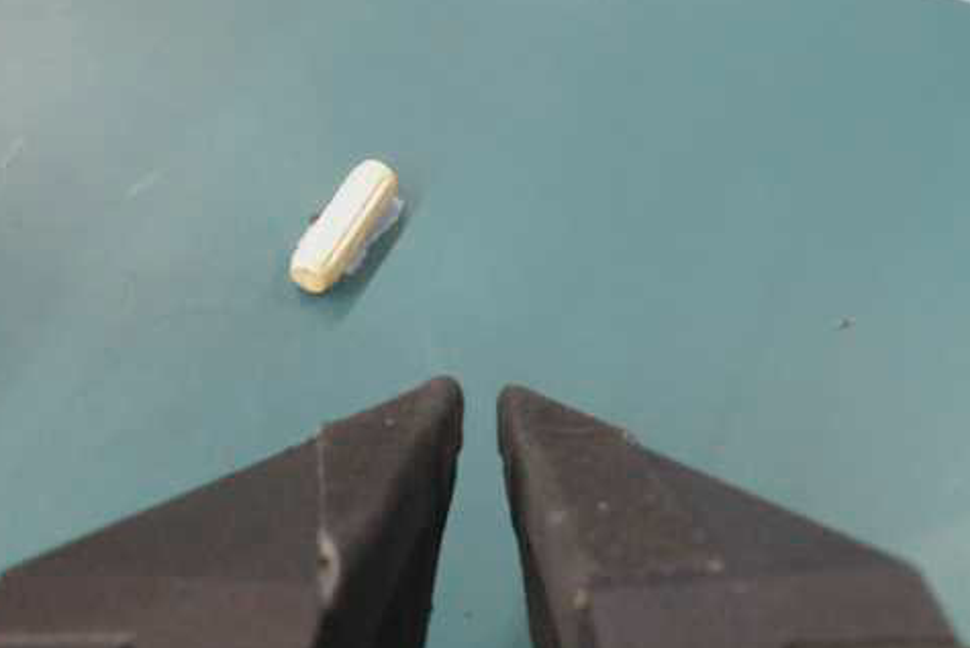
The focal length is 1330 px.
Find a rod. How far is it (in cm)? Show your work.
Position in the image: (346, 225)
Edge pixels: (300, 288), (394, 170)
Apparent size = sqrt((394 - 300)^2 + (288 - 170)^2) = 151 px
True size ≈ 2.4 cm
Depth = focal length * true size / apparent size = 1330 * 2.4 / 151 = 21.1 cm
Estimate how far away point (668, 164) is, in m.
0.229
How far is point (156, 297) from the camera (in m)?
0.198
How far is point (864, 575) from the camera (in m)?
0.088
